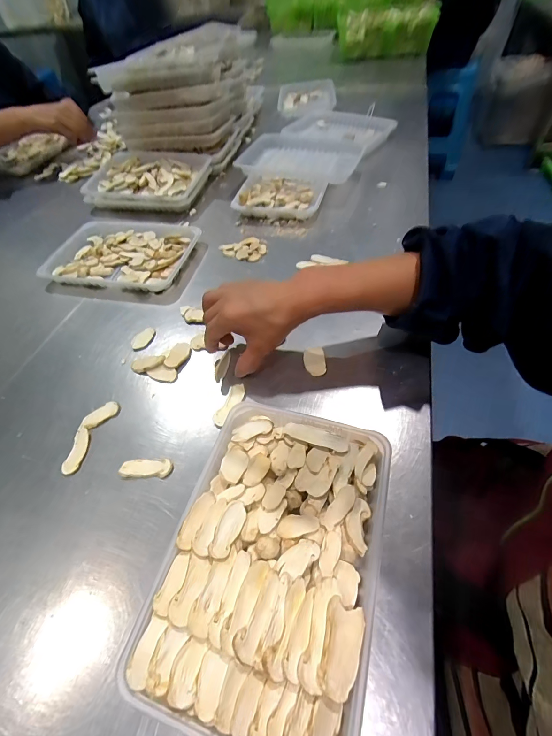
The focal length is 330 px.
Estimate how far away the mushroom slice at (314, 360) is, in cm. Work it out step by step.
Opposite edges: (314, 347), (314, 377)
True span ≈ 3.5 cm
Span in pixels = 377 - 347 = 30 px
Distance from the camera = focal length * true span / span in pixels = 330 * 3.5 / 30 = 38.5 cm
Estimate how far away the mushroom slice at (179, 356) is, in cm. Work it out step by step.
Opposite edges: (188, 343), (167, 368)
True span ≈ 4.1 cm
Span in pixels = sqrt((188 - 167)^2 + (368 - 343)^2) = 33 px
Distance from the camera = focal length * true span / span in pixels = 330 * 4.1 / 33 = 41.0 cm
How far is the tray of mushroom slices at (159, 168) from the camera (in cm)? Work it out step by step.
Opposite edges: (88, 179), (205, 184)
True span ≈ 24.8 cm
Span in pixels = sqrt((205 - 88)^2 + (184 - 179)^2) = 117 px
Distance from the camera = focal length * true span / span in pixels = 330 * 24.8 / 117 = 69.9 cm
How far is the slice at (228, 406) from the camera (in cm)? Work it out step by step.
Opposite edges: (242, 383), (216, 427)
True span ≈ 5.7 cm
Span in pixels = sqrt((242 - 216)^2 + (427 - 383)^2) = 51 px
Distance from the camera = focal length * true span / span in pixels = 330 * 5.7 / 51 = 36.9 cm
